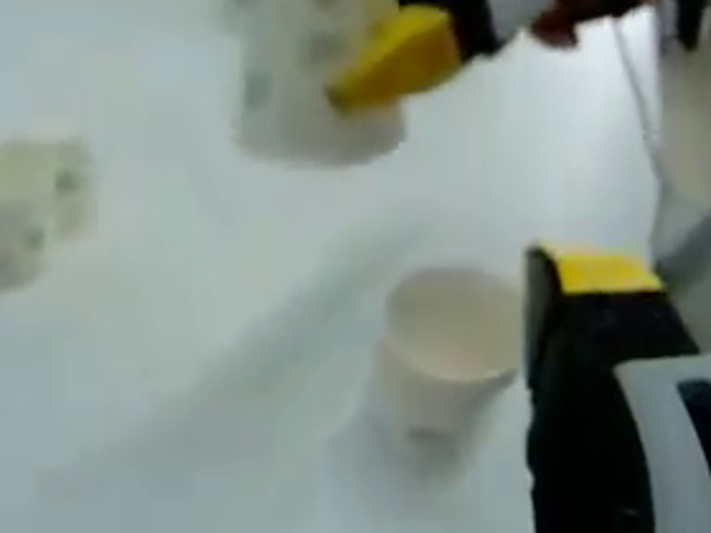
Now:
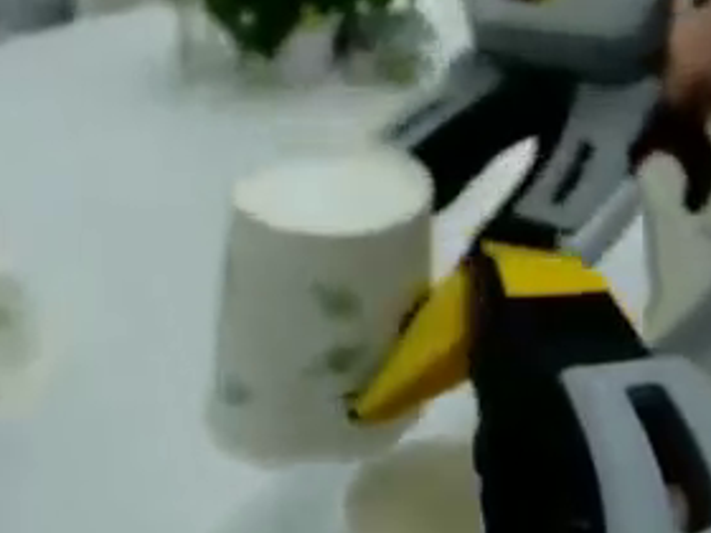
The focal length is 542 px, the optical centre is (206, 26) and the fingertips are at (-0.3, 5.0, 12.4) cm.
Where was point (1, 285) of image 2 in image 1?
[67, 154]
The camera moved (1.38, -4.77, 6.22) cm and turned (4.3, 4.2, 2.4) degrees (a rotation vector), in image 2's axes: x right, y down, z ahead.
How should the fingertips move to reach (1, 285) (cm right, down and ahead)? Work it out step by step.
Match in image 1: (67, 154)
Lens distortion: too large to triangulate
Estimated depth: about 31.4 cm
Right of the camera: about -13.8 cm
Down from the camera: about 17.3 cm
From the fingertips = (right, down, depth) - fingertips = (-13.8, 17.3, 31.4) - (-0.3, 5.0, 12.4) = (-13.5, 12.3, 19.0) cm
Between the fingers? no
